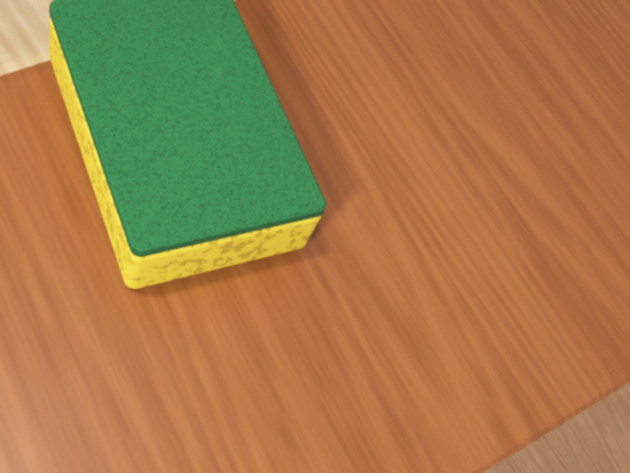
- How far away from the viewer does the sponge at pixel 181,135 sit?
A: 47.8 cm
B: 134.1 cm
C: 80.1 cm
D: 28.5 cm
- D
- Please report the distance between the lens and the spot at 95,168.
A: 15.6 cm
B: 28.5 cm
C: 94.4 cm
D: 51.8 cm
- B
- Estimate how far from the lens the spot at 259,33 is.
A: 79.5 cm
B: 36.3 cm
- B
- Depth of the spot at 183,276 from the viewer?
A: 14.2 cm
B: 28.9 cm
C: 58.9 cm
- B
